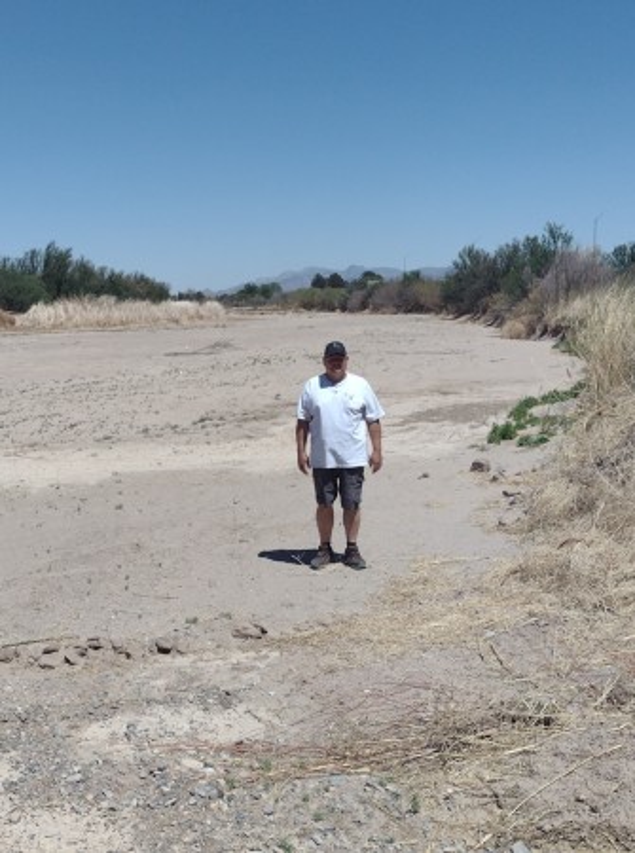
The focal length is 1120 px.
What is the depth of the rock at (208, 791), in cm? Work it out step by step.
Opposite edges: (191, 789), (223, 794)
Real size: about 13.8 cm
Apparent size = sqrt((223 - 191)^2 + (794 - 789)^2) = 32 px
Depth = focal length * real size / apparent size = 1120 * 13.8 / 32 = 483.0 cm
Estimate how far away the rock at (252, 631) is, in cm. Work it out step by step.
Opposite edges: (232, 631), (267, 631)
Real size: about 21.8 cm
Apparent size = 267 - 232 = 35 px
Depth = focal length * real size / apparent size = 1120 * 21.8 / 35 = 697.6 cm
